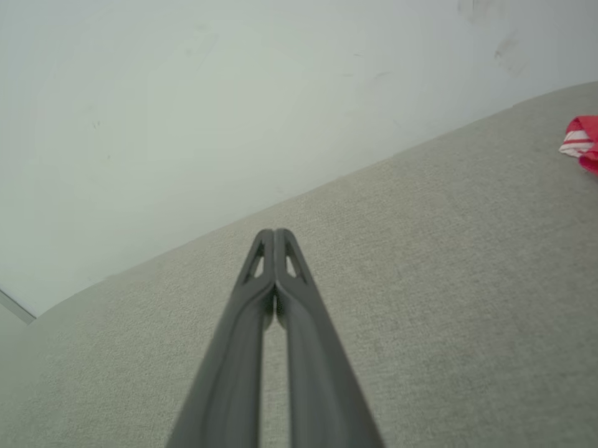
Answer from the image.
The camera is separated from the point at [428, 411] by 6.7 inches.
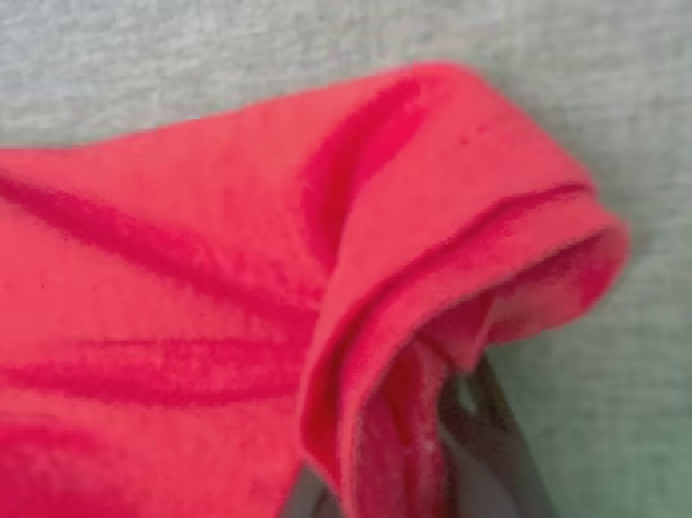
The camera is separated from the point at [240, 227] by 4.1 inches.
